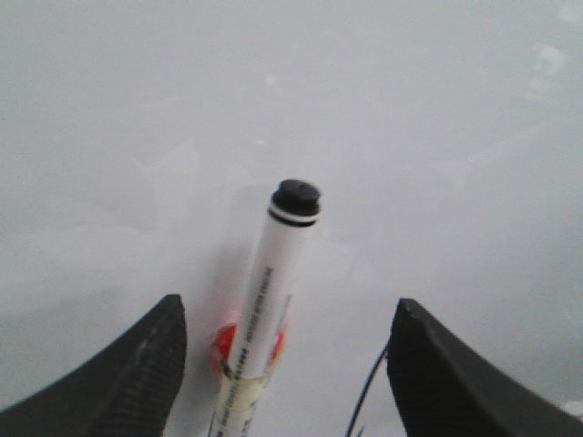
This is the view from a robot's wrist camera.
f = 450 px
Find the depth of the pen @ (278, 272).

5.1in.

